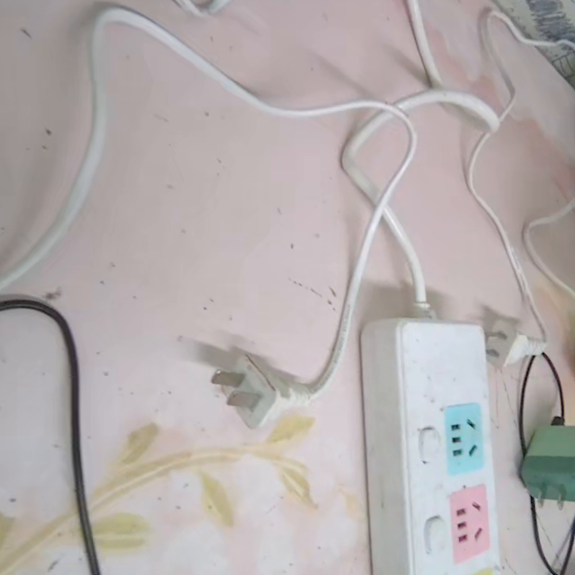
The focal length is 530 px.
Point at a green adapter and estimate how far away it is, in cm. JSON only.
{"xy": [561, 458], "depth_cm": 36.4}
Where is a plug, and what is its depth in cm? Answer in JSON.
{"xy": [260, 392], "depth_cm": 24.2}
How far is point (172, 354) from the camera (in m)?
0.221
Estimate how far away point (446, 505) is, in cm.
28.1
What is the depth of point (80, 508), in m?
0.192
